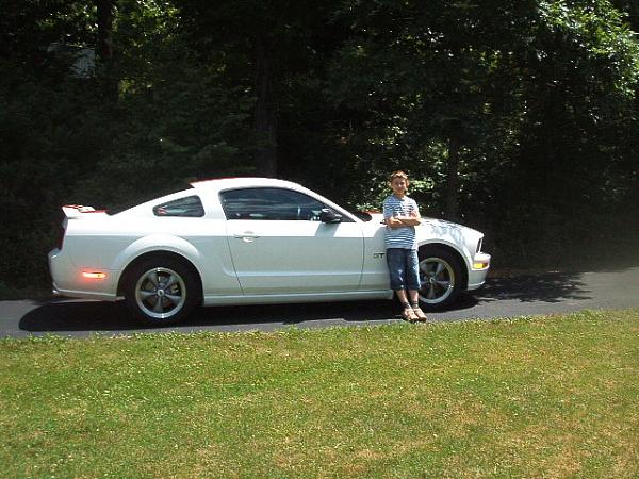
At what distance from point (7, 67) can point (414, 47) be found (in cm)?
662

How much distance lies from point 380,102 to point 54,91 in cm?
537

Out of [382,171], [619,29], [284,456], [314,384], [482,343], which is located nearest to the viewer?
[284,456]

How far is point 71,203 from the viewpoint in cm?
982

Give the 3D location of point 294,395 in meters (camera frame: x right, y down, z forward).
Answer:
(-0.18, 1.10, 4.93)

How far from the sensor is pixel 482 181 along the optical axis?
12.0 metres

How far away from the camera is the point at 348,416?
455 cm

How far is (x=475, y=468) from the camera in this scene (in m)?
3.87

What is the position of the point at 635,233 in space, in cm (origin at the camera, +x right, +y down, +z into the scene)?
(562, -10, 1248)

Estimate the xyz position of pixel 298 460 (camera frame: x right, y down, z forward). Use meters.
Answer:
(-0.12, 1.25, 3.95)

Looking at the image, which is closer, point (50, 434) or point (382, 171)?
point (50, 434)

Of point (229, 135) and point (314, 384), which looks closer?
point (314, 384)

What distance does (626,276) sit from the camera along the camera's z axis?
1000 cm

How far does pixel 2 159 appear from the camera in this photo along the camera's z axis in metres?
10.6

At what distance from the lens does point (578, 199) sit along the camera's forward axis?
1220 cm

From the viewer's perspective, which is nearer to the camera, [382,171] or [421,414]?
[421,414]

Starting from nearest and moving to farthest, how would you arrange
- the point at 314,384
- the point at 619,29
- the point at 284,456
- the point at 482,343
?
the point at 284,456 → the point at 314,384 → the point at 482,343 → the point at 619,29

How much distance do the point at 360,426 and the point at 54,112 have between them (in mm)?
8224

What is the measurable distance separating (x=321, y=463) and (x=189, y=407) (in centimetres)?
120

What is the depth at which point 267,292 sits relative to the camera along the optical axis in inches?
285

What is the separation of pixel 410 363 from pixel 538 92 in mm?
7154

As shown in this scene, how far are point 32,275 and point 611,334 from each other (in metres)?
7.30

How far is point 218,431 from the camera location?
4.31 metres
